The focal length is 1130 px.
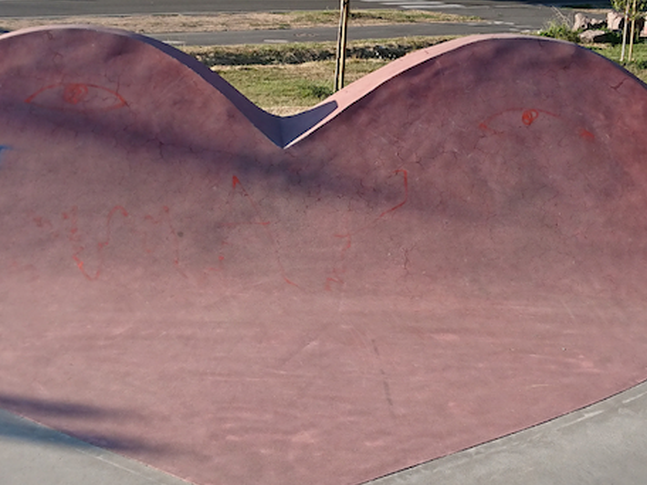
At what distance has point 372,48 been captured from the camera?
2485 centimetres

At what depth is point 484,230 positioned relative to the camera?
25.4ft

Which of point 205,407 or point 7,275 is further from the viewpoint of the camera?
point 7,275

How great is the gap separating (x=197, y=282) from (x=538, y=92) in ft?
9.02

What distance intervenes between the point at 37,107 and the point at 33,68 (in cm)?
27

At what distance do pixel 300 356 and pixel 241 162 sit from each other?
5.82 feet

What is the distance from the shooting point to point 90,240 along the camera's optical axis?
7537 mm

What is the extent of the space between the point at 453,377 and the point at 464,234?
60.9 inches

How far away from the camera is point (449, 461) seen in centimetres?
555

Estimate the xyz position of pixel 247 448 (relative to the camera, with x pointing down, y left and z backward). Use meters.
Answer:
(1.01, 0.37, -5.56)

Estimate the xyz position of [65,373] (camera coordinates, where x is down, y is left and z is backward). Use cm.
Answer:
(73, 143, -627)

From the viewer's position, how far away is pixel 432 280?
752 centimetres

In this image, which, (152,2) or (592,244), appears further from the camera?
(152,2)

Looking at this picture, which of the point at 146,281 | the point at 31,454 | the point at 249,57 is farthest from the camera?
the point at 249,57

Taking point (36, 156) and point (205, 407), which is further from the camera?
point (36, 156)

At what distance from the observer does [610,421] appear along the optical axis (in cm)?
603

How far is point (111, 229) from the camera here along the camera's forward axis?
7573 mm

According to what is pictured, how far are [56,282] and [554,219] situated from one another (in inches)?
133

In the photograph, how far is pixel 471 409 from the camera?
6.07 m

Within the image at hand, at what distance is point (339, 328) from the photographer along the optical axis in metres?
6.94

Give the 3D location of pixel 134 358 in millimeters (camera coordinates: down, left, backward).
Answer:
(659, 1082, -6460)

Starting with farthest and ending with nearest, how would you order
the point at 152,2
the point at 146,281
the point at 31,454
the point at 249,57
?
the point at 152,2 > the point at 249,57 > the point at 146,281 > the point at 31,454

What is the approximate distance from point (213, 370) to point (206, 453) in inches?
34.6
